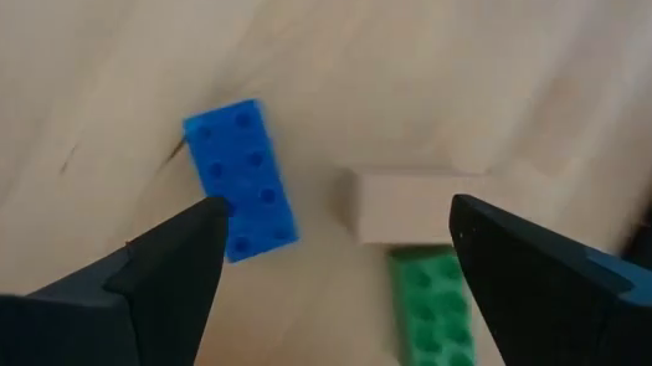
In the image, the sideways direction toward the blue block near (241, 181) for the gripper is left.
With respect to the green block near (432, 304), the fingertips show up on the left side of the frame.
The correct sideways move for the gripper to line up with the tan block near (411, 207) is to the right.
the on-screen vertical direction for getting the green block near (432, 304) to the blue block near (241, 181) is up
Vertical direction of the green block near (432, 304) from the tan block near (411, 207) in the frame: down
